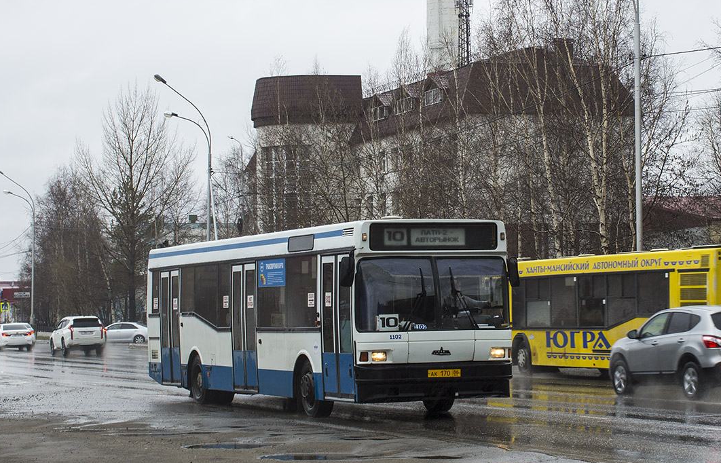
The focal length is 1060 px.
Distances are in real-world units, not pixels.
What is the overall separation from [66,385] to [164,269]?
581 cm

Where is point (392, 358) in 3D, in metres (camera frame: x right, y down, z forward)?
(0.43, 1.69, 14.10)

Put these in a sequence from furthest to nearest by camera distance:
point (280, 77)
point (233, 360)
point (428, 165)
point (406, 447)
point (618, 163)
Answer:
point (280, 77), point (428, 165), point (618, 163), point (233, 360), point (406, 447)

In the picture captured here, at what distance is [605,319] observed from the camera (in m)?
23.3

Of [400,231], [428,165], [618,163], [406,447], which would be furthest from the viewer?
[428,165]

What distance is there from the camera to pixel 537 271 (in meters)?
25.7

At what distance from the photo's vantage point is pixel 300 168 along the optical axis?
1966 inches

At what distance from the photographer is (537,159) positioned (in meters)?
40.1

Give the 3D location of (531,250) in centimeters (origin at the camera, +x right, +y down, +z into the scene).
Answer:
(658, 75, 4064)

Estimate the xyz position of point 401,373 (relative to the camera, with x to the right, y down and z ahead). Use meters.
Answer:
(0.55, 1.90, 14.09)

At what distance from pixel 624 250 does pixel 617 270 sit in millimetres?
15933

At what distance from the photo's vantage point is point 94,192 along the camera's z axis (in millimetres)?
65136

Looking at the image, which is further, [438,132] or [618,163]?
[438,132]

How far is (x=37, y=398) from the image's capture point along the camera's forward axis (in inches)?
838

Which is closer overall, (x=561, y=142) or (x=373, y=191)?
(x=561, y=142)

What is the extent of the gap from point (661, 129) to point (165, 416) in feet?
83.3

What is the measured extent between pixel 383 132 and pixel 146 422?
112 feet

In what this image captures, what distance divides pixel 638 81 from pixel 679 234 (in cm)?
1237

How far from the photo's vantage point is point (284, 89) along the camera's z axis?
54920 mm

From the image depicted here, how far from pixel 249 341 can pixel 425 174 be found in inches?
1088

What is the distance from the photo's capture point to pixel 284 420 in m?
15.5

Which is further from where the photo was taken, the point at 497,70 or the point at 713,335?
the point at 497,70

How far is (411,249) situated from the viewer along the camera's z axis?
1457cm
